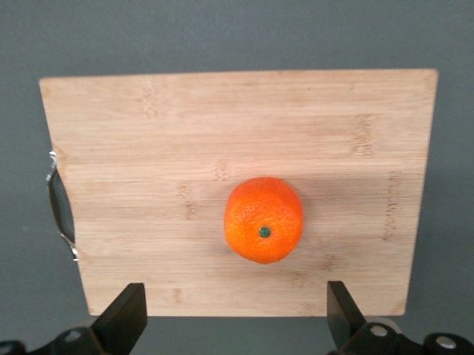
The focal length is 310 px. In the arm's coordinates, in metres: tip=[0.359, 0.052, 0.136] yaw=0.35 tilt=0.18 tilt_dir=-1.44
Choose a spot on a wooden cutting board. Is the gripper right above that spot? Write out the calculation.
Wooden cutting board: pixel (154, 149)
Spot straight below the gripper: (247, 241)
Error right in the image ~ -0.085 m
Error up in the image ~ 0.063 m
Image right, in the arm's axes = (cos(yaw), sin(yaw)) = (cos(0.35), sin(0.35)) = (0.939, 0.343)
Image up, in the arm's axes = (-sin(yaw), cos(yaw)) = (-0.343, 0.939)
Move = error right * image right + error up * image up = -0.085 * (0.939, 0.343) + 0.063 * (-0.343, 0.939) = (-0.101, 0.030) m
Goal = tip + move = (0.359, 0.052) + (-0.101, 0.030) = (0.258, 0.082) m
Distance to move = sqrt((-0.101)**2 + 0.030**2) = 0.105 m
Lined up (within 0.02 m)? 0.105 >= 0.02, so no
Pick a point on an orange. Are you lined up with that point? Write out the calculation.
Orange: pixel (264, 209)
Spot straight below the gripper: (247, 241)
Error right in the image ~ 0.013 m
Error up in the image ~ 0.025 m
Image right, in the arm's axes = (cos(yaw), sin(yaw)) = (cos(0.35), sin(0.35)) = (0.939, 0.343)
Image up, in the arm's axes = (-sin(yaw), cos(yaw)) = (-0.343, 0.939)
Move = error right * image right + error up * image up = 0.013 * (0.939, 0.343) + 0.025 * (-0.343, 0.939) = (0.004, 0.028) m
Goal = tip + move = (0.359, 0.052) + (0.004, 0.028) = (0.363, 0.080) m
Distance to move = sqrt(0.004**2 + 0.028**2) = 0.028 m
Lined up (within 0.02 m)? 0.028 >= 0.02, so no
